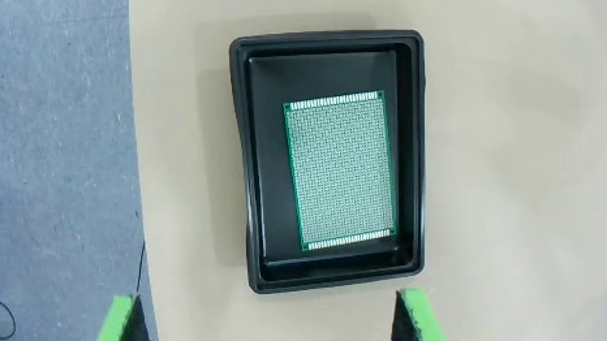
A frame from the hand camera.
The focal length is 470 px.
To fit around the shallow black plastic tray located at <279, 69>, the fingers should spread 0.13 meters.
The distance between the lens and the shallow black plastic tray located at <279, 69> is 0.34 meters.
